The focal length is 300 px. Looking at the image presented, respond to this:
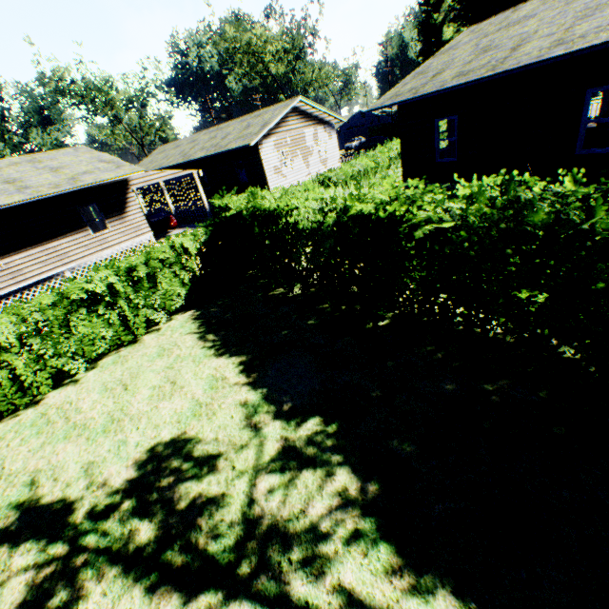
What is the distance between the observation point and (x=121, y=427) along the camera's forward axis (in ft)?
20.1

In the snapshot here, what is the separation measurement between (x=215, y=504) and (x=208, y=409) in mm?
1955

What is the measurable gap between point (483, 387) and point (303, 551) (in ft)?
11.9

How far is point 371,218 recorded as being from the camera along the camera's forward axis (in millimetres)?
5246

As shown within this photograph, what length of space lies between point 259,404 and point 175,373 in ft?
8.90

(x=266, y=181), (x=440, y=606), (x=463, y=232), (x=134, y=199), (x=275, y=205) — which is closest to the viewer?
(x=440, y=606)

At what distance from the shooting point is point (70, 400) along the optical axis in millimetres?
7359

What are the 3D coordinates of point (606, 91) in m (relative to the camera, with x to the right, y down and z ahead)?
(14.62, -10.29, 14.73)

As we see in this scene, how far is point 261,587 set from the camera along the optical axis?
3.41m

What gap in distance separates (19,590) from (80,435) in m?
2.64

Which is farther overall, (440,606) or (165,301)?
(165,301)

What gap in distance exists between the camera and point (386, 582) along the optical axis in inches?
126

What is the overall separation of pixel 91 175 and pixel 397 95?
50.8 feet

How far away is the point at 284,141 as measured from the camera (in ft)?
76.1

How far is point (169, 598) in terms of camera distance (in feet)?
11.5

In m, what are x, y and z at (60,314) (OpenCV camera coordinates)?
(-6.05, 0.25, 7.55)

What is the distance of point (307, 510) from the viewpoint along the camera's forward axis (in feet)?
13.1

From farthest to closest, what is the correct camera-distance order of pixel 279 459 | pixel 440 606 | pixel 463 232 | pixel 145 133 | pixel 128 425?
pixel 145 133
pixel 128 425
pixel 279 459
pixel 463 232
pixel 440 606

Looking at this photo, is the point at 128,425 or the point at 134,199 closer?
the point at 128,425

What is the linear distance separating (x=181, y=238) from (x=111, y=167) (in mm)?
11148

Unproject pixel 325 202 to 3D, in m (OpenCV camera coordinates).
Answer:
(0.45, -2.14, 6.36)

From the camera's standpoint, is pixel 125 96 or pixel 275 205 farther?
pixel 125 96

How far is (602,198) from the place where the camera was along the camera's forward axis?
11.2ft
